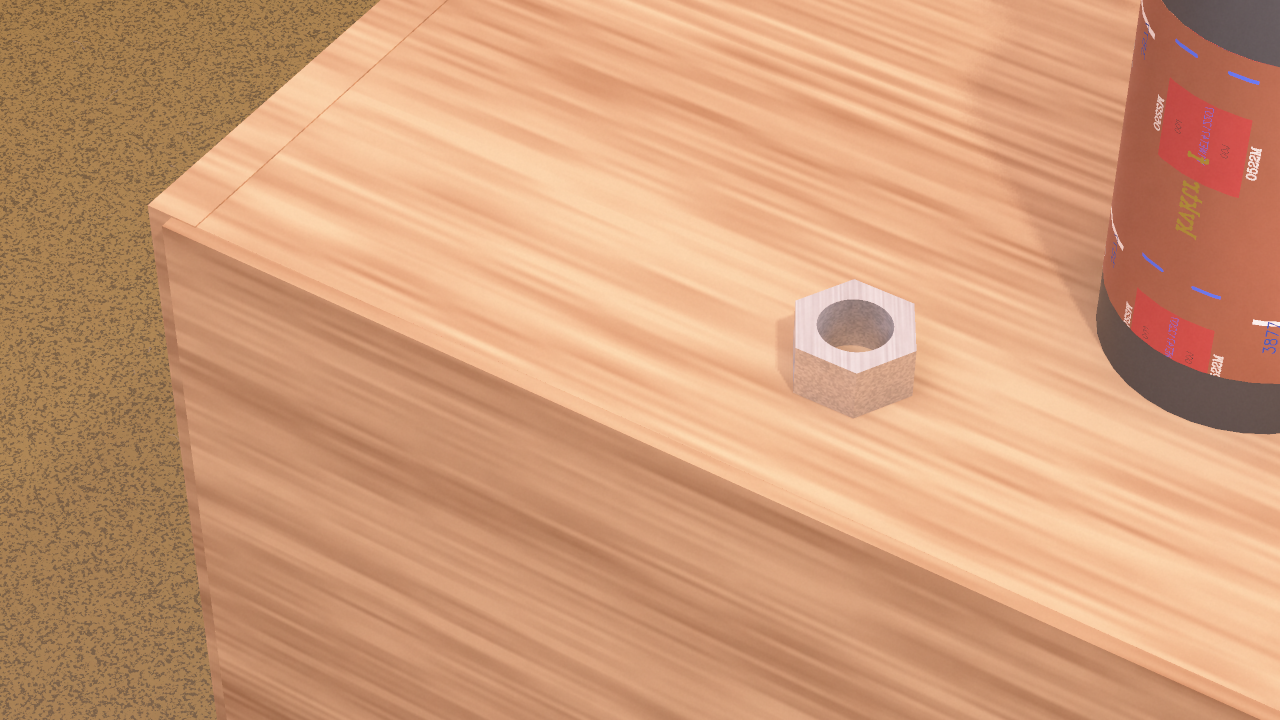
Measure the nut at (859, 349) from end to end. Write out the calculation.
Physical size ≈ 2.6 cm
Edge pixels: (793, 349), (915, 349)
Size in the image = 915 − 793 = 122 px
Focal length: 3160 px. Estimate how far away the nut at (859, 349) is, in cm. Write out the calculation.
Distance from the camera = focal length × physical size / size in the image = 3160 × 2.6 / 122 = 67.3 cm
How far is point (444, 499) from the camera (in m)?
0.72
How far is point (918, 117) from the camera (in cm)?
74.8
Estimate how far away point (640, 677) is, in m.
0.72
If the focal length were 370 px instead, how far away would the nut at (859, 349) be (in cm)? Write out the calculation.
Distance from the camera = focal length × physical size / size in the image = 370 × 2.6 / 122 = 7.9 cm
